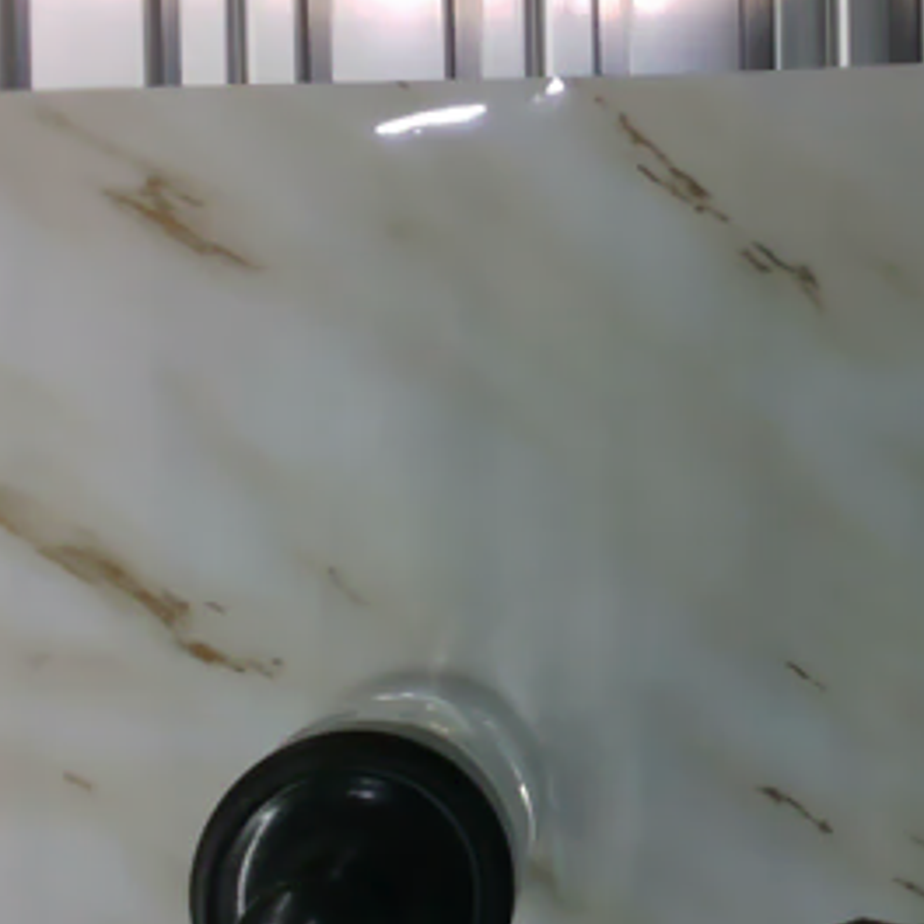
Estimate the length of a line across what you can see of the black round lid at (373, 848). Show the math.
Real span ≈ 6.3 cm
Edges: (197, 848), (509, 848)
Span in the image = 509 - 197 = 312 px
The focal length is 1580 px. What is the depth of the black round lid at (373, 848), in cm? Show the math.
Depth = focal length * real span / span in the image = 1580 * 6.3 / 312 = 31.9 cm
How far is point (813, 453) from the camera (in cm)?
43.1
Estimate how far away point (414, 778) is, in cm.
31.9
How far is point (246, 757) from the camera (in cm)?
42.9
